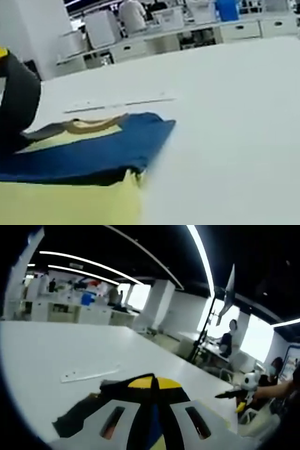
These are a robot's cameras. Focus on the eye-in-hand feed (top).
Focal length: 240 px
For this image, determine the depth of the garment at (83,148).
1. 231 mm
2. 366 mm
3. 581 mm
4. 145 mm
2
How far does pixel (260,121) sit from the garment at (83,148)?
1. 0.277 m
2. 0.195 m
1
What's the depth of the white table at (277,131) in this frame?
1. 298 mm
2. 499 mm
1
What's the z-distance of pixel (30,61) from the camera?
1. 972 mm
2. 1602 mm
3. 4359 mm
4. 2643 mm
4
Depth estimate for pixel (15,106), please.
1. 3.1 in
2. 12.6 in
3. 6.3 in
2
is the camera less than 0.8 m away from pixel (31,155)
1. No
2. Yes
2
